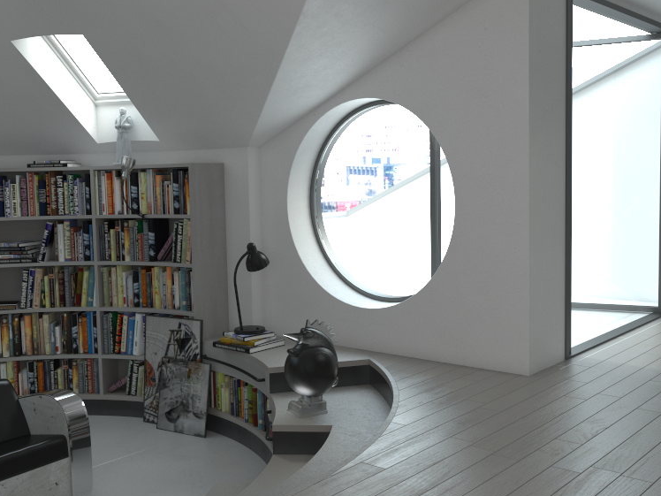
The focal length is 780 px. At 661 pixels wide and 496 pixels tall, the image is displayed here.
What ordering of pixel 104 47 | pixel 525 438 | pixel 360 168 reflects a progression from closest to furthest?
pixel 525 438, pixel 104 47, pixel 360 168

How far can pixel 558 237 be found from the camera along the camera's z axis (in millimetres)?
5031

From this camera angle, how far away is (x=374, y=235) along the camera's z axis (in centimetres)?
2572

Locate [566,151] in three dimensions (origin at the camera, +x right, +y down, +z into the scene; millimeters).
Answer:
(1512, -619, 5059)

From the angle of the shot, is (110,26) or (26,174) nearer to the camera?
(110,26)

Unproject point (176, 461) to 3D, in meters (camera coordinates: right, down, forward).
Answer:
(-1.06, 1.47, 5.38)

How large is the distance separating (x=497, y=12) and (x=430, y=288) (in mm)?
1776

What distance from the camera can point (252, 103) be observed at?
17.5 ft

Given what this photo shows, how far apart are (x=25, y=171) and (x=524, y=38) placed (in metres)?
4.24

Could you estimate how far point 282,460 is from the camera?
4393 mm

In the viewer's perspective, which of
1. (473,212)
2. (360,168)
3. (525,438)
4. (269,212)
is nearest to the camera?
(525,438)

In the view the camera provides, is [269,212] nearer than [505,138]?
No

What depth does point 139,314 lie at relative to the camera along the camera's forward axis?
6.31 m

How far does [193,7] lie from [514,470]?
3063 mm

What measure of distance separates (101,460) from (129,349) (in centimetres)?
115

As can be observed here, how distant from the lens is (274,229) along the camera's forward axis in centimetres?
606

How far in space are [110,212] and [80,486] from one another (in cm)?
240

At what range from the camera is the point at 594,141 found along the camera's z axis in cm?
2760

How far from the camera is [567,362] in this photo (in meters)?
5.11

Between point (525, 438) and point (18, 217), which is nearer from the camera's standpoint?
point (525, 438)

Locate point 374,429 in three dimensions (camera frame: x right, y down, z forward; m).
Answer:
(0.24, 1.01, 4.36)

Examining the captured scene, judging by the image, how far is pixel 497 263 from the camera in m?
4.86

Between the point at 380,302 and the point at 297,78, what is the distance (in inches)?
68.4
